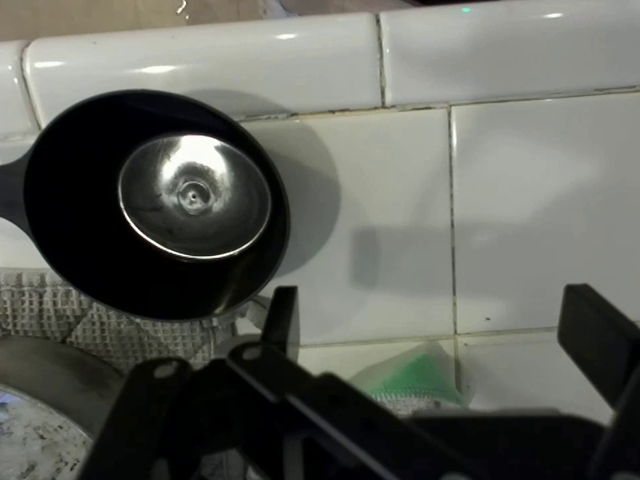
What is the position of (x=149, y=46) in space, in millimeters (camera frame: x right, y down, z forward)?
(-75, -85, 219)

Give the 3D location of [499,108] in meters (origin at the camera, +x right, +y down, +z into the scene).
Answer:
(0.081, -0.059, 0.217)

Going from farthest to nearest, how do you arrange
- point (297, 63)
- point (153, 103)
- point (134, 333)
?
point (134, 333)
point (297, 63)
point (153, 103)

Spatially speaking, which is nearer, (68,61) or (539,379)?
(68,61)

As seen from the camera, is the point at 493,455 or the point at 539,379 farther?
the point at 539,379

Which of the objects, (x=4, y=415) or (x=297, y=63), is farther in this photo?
(x=4, y=415)

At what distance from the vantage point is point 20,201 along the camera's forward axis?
0.189 metres

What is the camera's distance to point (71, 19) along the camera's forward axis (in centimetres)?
113.4

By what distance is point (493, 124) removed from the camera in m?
0.219

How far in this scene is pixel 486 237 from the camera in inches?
9.06

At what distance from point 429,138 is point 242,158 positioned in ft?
0.281

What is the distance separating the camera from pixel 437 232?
23.1cm

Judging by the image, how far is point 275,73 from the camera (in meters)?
0.218

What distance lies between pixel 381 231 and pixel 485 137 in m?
0.064

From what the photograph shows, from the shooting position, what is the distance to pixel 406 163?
225 mm

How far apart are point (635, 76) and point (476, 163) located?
77 mm

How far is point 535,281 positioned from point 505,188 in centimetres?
4.9

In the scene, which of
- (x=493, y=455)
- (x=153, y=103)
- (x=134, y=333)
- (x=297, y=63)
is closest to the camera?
(x=493, y=455)

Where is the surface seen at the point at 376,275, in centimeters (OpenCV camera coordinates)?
(2.8, 1.7, 23.7)

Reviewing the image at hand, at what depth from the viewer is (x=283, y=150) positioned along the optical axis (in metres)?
0.226

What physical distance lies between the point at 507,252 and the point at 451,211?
1.35 inches

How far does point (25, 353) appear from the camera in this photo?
0.219 metres

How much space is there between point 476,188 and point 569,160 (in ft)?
0.143
